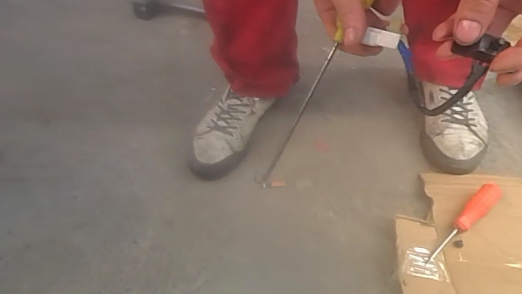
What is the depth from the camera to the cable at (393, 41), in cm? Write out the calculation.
Edge pixels: (364, 40), (508, 47)
Physical size across the view ≈ 12.8 cm
Size in pixels = √((508 - 364)² + (47 - 40)²) = 144 px
Focal length ≈ 370 px
Distance = focal length · physical size / size in pixels = 370 · 12.8 / 144 = 32.9 cm
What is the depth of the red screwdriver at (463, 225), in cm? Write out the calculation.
Edge pixels: (498, 185), (425, 262)
Physical size across the view ≈ 15.4 cm
Size in pixels = √((498 - 425)² + (262 - 185)²) = 106 px
Distance = focal length · physical size / size in pixels = 370 · 15.4 / 106 = 53.8 cm
